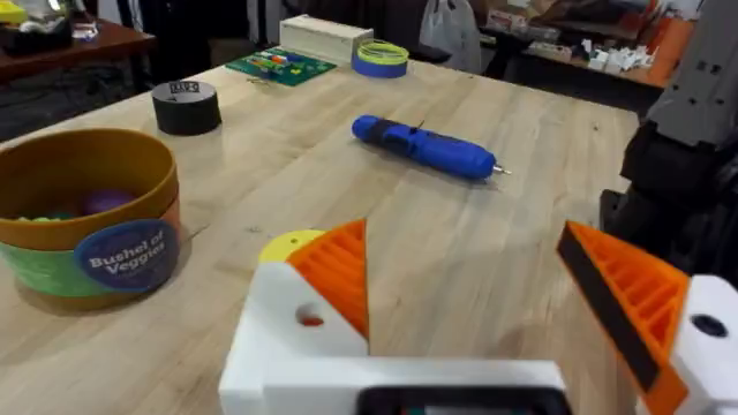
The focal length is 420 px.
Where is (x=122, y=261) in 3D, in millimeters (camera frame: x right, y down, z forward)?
(-182, 37, 314)

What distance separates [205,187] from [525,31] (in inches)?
68.50

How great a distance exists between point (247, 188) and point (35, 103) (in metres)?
3.370

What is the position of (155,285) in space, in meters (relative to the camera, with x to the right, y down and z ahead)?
(-0.178, 0.062, 0.356)

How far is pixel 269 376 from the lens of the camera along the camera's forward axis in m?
0.103

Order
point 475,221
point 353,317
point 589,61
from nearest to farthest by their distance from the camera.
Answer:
point 353,317, point 475,221, point 589,61

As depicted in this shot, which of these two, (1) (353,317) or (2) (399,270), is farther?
(2) (399,270)

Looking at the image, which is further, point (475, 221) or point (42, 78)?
point (42, 78)

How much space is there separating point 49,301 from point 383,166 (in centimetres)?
38.7

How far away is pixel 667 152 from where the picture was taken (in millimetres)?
377

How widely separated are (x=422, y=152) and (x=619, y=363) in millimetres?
330

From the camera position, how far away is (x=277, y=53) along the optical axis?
2.998ft

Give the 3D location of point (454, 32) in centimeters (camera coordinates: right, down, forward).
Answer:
(34.5, -69.4, 163.1)

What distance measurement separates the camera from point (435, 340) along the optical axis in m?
0.346

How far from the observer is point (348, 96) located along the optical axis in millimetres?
773

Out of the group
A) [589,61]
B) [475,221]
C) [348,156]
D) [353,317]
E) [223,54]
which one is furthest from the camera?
[223,54]

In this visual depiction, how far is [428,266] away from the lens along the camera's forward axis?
0.418 meters

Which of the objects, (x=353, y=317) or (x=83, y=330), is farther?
(x=83, y=330)

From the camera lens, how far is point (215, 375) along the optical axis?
303mm

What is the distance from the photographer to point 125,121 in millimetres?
602

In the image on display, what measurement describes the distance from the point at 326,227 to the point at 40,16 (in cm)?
146.1

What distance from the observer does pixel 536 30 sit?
1.786 meters

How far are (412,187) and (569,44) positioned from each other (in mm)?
1608
